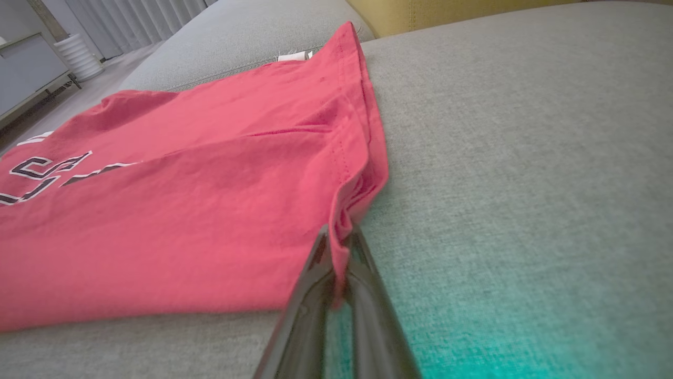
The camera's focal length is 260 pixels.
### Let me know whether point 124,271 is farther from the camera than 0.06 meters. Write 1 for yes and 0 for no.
1

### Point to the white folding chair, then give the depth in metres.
I'd need a view that shows the white folding chair, and this one doesn't.

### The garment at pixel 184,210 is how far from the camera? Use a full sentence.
The camera depth at the garment at pixel 184,210 is 0.117 meters.

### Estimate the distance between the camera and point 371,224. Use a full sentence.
Along the camera's viewing axis, point 371,224 is 0.104 meters out.

